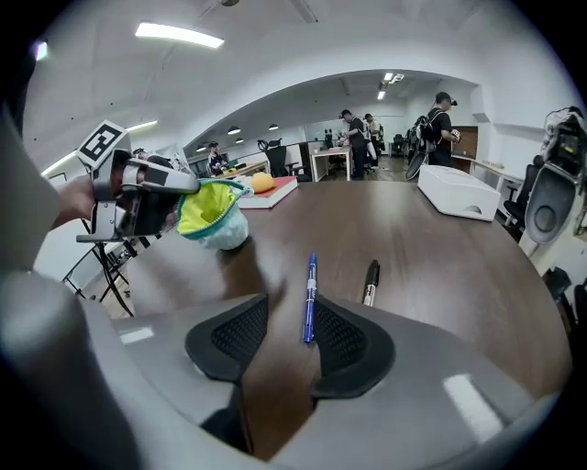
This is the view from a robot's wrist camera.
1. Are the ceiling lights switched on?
Yes, the ceiling lights are on.
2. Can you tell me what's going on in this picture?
A gripper reaches over a brown table with two pens on it while another gripper on the left holds a small pouch, with people standing in a bright workspace behind.
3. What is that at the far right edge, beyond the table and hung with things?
A grey and black office chair
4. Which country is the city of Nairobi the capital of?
Nairobi is the capital of Kenya.
5. Are the camera and the point at (346, 273) less than 15 cm apart? Yes or no?
No.
